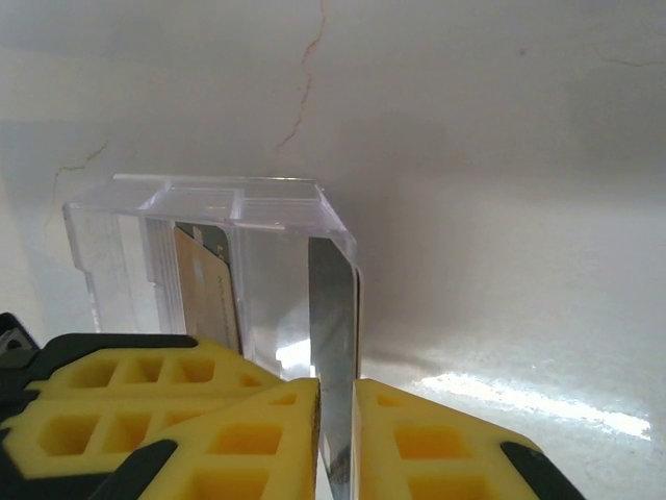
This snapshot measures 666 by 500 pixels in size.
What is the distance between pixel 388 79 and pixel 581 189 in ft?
0.224

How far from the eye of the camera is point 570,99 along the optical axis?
4.34 inches

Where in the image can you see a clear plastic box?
(198, 225)

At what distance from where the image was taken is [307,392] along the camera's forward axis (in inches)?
3.21

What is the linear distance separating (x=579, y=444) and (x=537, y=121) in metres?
0.105

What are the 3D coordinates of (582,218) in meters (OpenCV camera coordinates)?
(0.072, -0.009, 0.116)

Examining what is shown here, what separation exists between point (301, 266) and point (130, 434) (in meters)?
0.094

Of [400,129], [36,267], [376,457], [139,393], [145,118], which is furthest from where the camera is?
[36,267]

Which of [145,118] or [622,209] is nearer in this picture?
[622,209]

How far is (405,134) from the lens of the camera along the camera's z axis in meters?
0.138

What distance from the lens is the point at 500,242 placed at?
13.1 centimetres

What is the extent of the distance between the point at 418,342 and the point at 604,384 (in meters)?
0.060

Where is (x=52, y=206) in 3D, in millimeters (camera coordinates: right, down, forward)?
(-202, -31, 294)

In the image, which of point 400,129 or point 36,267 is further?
point 36,267

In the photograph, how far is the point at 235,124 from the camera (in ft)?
0.584

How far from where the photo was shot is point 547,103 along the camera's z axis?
0.372ft

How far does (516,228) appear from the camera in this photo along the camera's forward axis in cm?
12.7

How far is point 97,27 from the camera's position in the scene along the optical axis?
212 mm
